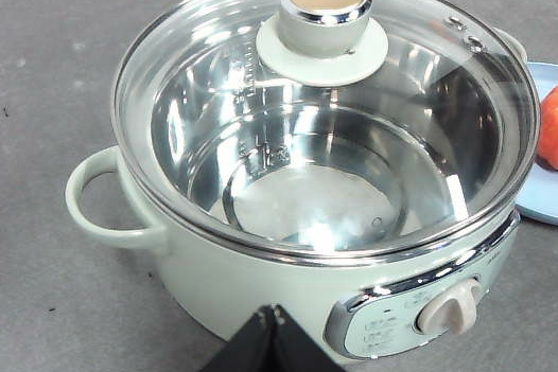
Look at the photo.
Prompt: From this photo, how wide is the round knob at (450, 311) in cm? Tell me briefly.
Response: Around 3.7 cm, I'd say.

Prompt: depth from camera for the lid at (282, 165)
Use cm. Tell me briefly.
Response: Depth: 36.0 cm.

